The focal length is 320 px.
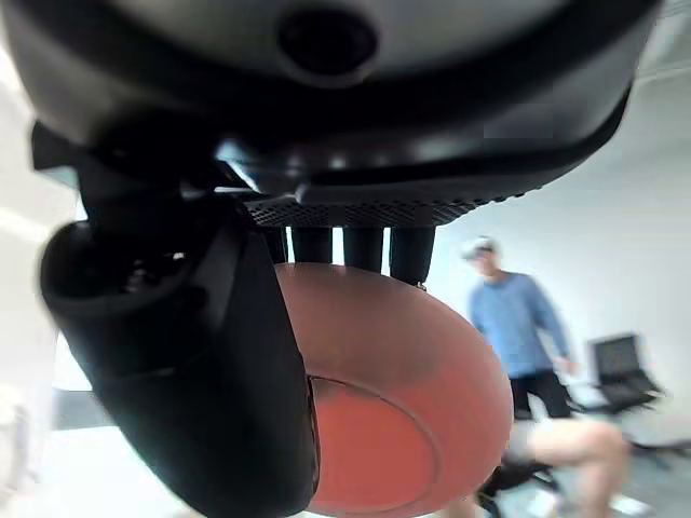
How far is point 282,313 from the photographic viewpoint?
0.071 metres

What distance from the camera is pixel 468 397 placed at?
117 millimetres

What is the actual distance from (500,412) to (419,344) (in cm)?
4.7

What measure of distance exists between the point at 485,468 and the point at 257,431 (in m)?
0.107

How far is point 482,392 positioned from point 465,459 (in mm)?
27

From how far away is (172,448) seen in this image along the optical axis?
59mm

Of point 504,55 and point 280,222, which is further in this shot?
point 280,222

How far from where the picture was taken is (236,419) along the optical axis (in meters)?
0.059

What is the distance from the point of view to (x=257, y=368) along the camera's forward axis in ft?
0.199

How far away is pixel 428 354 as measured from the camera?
11.3cm

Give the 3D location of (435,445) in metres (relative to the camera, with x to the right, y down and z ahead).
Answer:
(0.032, 0.061, 0.114)

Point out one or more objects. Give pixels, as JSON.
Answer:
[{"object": "person", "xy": [518, 325]}, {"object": "pink plate", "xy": [400, 422]}]

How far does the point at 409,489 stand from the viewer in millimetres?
150

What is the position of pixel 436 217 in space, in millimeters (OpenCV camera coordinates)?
(25, -14, 87)

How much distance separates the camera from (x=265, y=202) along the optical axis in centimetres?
7.3

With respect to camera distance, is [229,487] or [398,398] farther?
[398,398]

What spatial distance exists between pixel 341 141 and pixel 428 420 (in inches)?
3.85

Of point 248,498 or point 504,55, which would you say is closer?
point 504,55
